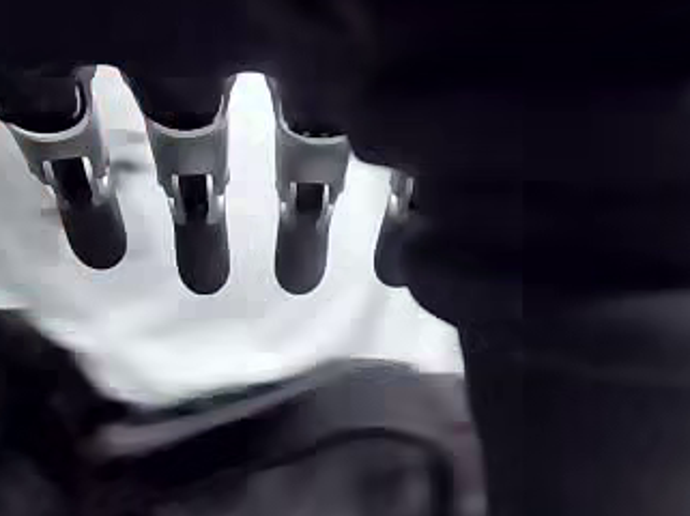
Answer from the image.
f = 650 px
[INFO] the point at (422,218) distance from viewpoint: 6.8 cm
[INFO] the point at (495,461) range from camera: 9.5 cm
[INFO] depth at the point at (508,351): 7.1 cm
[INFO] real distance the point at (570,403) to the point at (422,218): 2.9 cm
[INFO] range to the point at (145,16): 6.3 cm
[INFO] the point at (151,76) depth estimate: 6.9 cm
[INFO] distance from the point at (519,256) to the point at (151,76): 4.1 cm
